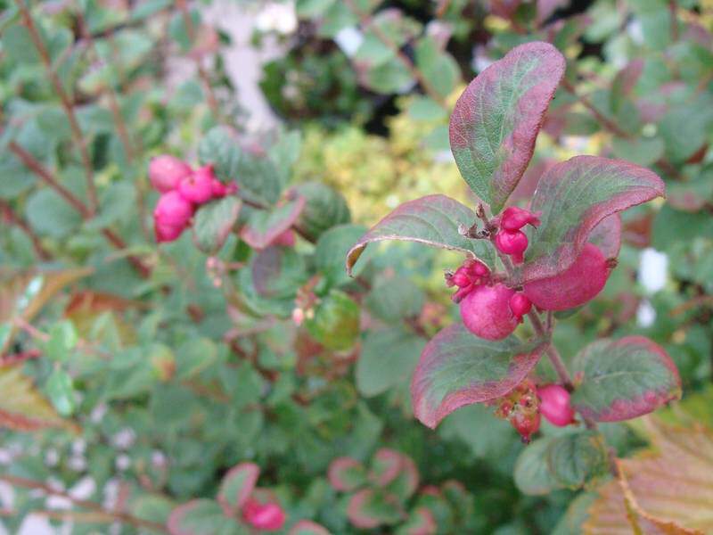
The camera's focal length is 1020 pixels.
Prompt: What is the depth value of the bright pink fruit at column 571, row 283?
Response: It's roughly 14.5 cm from the lens.

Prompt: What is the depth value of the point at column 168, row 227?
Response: It's roughly 18.5 cm from the lens.

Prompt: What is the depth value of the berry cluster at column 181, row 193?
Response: It's roughly 18.6 cm from the lens.

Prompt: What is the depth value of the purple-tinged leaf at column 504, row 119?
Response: It's roughly 14.4 cm from the lens.

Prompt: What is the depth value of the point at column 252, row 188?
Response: It's roughly 20.0 cm from the lens.

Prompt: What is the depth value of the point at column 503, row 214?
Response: It's roughly 14.3 cm from the lens.

